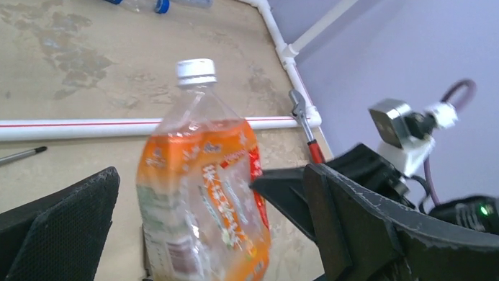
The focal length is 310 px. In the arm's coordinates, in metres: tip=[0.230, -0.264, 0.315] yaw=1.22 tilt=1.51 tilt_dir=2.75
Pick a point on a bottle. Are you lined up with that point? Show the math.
Bottle: pixel (204, 210)
Where the gripper would land if lowered straight down: (72, 274)
Gap right in the picture ~ 0.039 m
Gap up in the picture ~ 0.014 m
Picture right, in the arm's axes = (cos(yaw), sin(yaw)) = (cos(1.22), sin(1.22)) = (0.344, 0.939)
Picture up, in the arm's axes = (-sin(yaw), cos(yaw)) = (-0.939, 0.344)
Move = gap right * picture right + gap up * picture up = 0.039 * (0.344, 0.939) + 0.014 * (-0.939, 0.344) = (0.000, 0.041) m
Goal = tip + move = (0.230, -0.264) + (0.000, 0.041) = (0.230, -0.223) m
Distance to move = sqrt(0.000**2 + 0.041**2) = 0.041 m
Lined up (within 0.02 m)? 0.041 >= 0.02, so no
